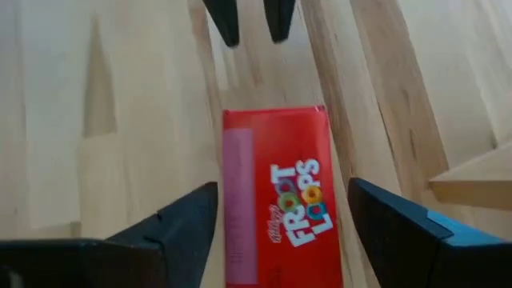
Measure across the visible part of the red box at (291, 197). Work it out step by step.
Real span ≈ 4.2 cm
Edge pixels: (224, 199), (333, 196)
Span in pixels = √((333 − 224)² + (199 − 196)²) = 109 px
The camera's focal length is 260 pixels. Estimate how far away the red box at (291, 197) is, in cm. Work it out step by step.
Distance = focal length × real span / span in pixels = 260 × 4.2 / 109 = 10.0 cm
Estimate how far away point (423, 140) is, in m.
0.215
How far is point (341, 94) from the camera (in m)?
0.223
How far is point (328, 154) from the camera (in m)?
0.103
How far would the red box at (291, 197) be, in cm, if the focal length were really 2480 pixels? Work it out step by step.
Distance = focal length × real span / span in pixels = 2480 × 4.2 / 109 = 95.6 cm
